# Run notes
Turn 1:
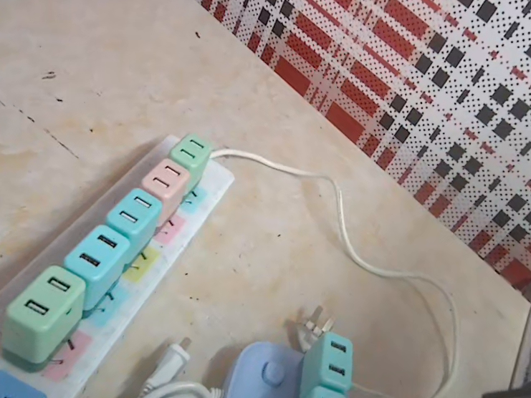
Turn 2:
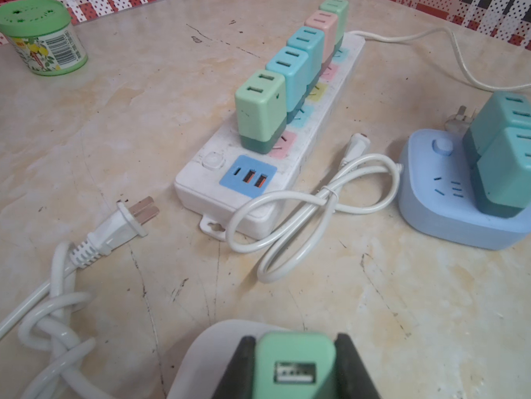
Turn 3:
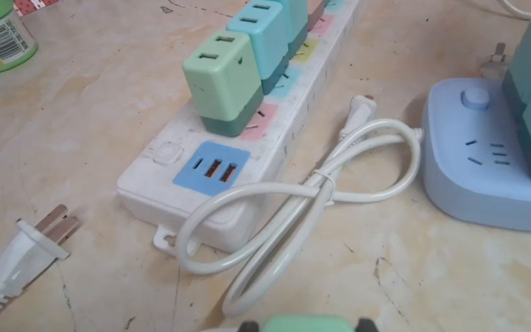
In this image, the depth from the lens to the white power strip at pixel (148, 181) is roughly 19.2cm.
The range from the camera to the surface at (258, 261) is 17.9cm.
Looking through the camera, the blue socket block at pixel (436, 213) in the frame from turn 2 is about 18.3cm away.
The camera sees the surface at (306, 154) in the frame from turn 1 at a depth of 62.4cm.
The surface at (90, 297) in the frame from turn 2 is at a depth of 17.5cm.
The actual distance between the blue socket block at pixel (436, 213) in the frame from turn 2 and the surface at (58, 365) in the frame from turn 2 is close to 24.4cm.
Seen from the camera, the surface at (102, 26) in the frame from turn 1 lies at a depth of 63.3cm.
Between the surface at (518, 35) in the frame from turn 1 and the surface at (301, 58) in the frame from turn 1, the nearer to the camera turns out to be the surface at (518, 35) in the frame from turn 1.
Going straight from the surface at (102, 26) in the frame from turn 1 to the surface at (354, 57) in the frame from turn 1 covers 34.5cm.
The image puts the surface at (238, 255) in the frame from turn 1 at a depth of 47.7cm.
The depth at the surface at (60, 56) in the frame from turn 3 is 36.2cm.
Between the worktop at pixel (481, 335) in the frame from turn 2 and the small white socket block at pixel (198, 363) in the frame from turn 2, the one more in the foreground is the small white socket block.
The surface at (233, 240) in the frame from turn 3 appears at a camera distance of 17.4cm.
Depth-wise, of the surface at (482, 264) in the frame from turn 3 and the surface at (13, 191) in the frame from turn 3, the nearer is the surface at (482, 264) in the frame from turn 3.
